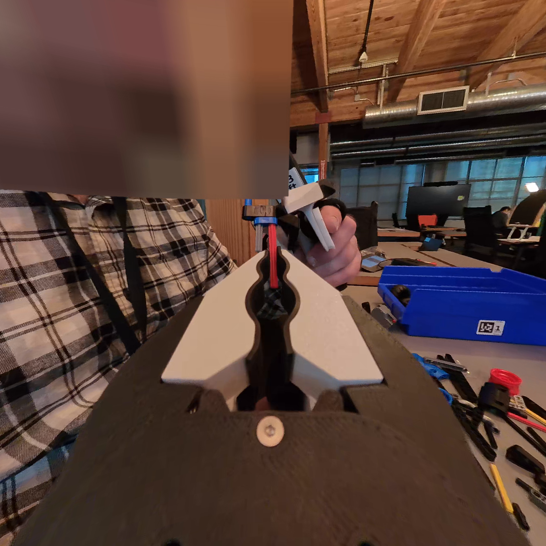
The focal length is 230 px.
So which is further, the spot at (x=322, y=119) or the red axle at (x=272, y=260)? spot at (x=322, y=119)
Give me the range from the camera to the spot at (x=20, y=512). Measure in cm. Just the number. 16.8
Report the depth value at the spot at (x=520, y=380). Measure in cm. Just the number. 30.8
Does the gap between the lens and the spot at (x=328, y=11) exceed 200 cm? yep
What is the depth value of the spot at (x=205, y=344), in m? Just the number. 0.073
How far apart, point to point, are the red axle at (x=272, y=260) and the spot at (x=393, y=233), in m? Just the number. 1.968
